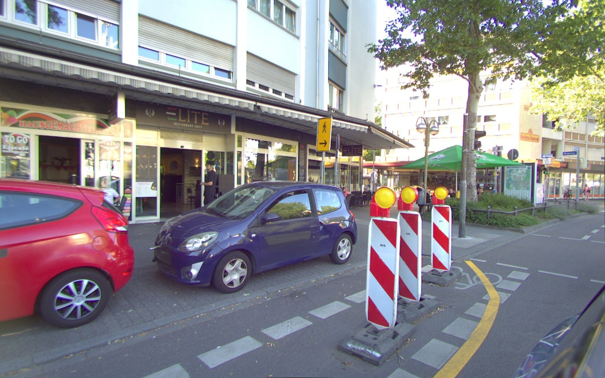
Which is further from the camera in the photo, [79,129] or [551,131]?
[551,131]

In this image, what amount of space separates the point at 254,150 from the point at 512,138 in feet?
91.5

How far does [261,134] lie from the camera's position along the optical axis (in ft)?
38.6

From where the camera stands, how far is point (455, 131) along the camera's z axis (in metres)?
31.3

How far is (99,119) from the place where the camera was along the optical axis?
818 cm

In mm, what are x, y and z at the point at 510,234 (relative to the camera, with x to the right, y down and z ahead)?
(6061, 1359, 8956)

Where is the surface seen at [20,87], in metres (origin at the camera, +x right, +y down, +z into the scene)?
(-6.34, -2.15, 7.12)

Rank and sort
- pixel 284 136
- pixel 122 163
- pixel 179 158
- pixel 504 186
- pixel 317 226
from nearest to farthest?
pixel 317 226
pixel 122 163
pixel 284 136
pixel 504 186
pixel 179 158

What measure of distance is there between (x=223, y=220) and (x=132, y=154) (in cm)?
584

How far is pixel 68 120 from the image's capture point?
774 cm

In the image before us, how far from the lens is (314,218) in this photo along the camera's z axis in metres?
5.29

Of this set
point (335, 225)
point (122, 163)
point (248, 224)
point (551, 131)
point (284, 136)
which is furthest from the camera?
point (551, 131)

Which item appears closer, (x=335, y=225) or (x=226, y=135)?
(x=335, y=225)

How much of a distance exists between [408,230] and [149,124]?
8516mm

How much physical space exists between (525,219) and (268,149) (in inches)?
362

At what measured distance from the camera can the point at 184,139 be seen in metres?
10.4

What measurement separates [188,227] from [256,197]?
3.62ft

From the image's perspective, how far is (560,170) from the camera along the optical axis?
32679mm

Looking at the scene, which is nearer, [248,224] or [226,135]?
[248,224]

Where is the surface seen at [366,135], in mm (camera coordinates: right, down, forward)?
(3513, -2459, 16034)

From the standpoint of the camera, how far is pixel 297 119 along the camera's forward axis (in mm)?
11501

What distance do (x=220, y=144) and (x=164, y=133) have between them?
1.95 m

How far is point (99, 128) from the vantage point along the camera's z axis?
8189 mm
